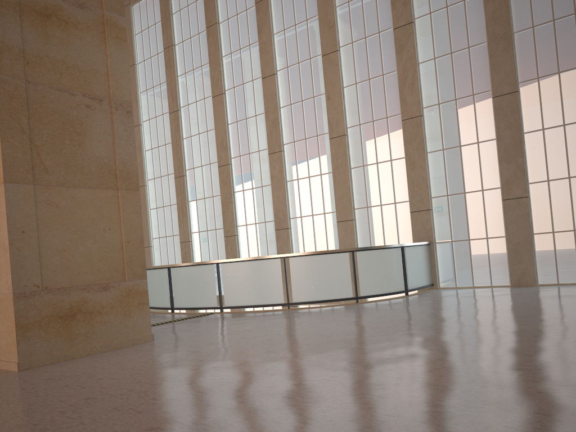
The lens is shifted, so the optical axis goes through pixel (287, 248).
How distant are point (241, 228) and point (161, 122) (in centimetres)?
830

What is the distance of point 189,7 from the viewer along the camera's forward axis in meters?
25.8

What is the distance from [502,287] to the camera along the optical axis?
660 inches

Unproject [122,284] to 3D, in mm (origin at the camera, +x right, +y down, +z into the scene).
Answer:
(-3702, 798, 11123)

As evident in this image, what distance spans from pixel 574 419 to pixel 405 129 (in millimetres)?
15682

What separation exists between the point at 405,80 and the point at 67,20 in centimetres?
1232

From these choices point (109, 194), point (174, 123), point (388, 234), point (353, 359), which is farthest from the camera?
point (174, 123)

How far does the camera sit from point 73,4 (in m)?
10.8

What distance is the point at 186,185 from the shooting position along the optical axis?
1040 inches

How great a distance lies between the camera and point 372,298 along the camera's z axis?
20.1 meters

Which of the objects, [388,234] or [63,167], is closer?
[63,167]

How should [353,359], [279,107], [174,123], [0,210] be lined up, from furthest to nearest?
[174,123] > [279,107] > [0,210] > [353,359]

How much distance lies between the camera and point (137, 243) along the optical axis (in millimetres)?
11531

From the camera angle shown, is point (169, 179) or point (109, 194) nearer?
point (109, 194)

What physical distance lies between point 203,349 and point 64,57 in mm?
6775

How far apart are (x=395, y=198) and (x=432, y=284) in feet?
11.8

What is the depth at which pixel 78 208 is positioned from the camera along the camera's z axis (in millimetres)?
10462

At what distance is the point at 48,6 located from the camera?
10.3m

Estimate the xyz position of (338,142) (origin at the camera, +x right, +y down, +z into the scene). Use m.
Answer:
(2.08, -4.39, 20.61)

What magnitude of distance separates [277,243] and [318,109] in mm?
6163

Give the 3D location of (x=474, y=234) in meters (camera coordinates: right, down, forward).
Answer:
(6.59, -0.51, 17.60)

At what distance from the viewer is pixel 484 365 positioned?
664cm

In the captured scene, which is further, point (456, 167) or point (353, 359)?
point (456, 167)
